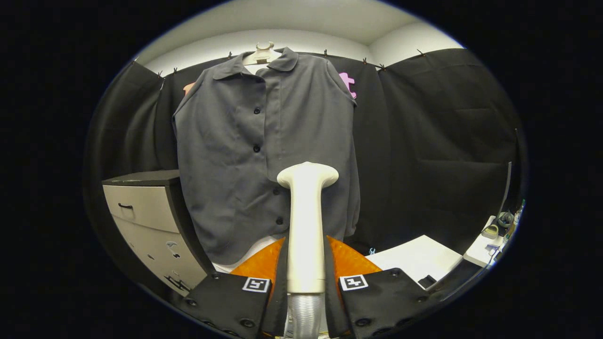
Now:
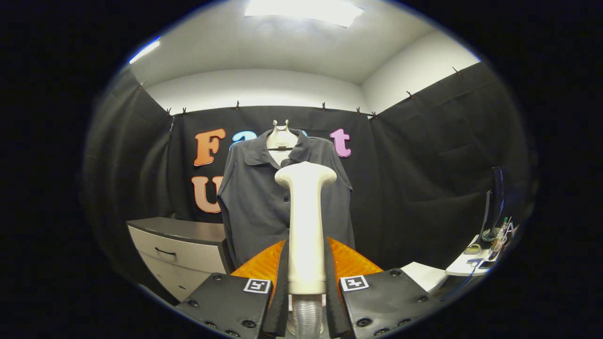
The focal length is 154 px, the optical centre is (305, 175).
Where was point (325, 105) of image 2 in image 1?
[327, 52]
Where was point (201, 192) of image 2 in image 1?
hidden
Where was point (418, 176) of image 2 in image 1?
[432, 131]
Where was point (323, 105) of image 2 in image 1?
[324, 52]
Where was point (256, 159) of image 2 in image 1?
[226, 72]
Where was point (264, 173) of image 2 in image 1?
[233, 84]
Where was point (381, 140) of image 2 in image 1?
[391, 90]
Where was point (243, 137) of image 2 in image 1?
hidden
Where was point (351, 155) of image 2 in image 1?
[357, 99]
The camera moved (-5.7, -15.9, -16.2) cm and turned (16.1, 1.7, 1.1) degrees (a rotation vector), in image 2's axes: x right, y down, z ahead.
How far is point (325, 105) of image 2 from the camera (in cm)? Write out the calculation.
In image 1: (327, 52)
Lens distortion: too large to triangulate
Depth by eye ≈ 157.8 cm
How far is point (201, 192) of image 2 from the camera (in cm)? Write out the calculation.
In image 1: hidden, so can't triangulate
Depth by eye ≈ 96.4 cm
